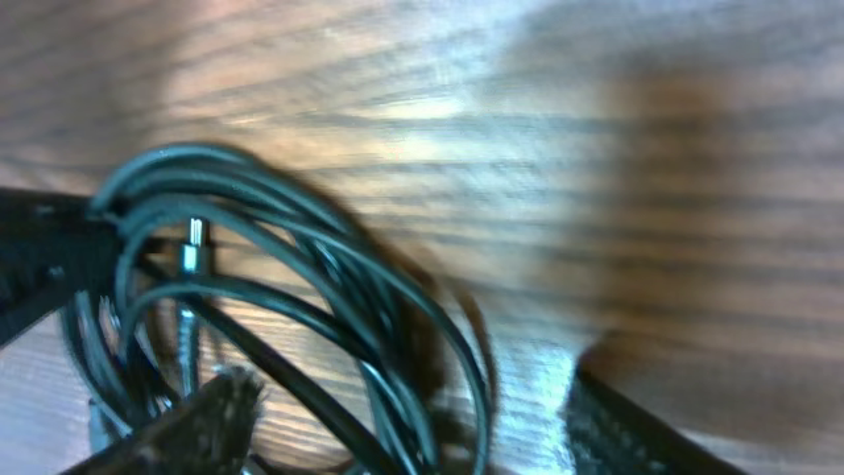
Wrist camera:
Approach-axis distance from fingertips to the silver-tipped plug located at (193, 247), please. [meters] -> 0.036
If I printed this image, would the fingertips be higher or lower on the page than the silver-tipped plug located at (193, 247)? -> lower
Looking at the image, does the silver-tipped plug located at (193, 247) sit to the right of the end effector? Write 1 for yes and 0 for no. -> 0
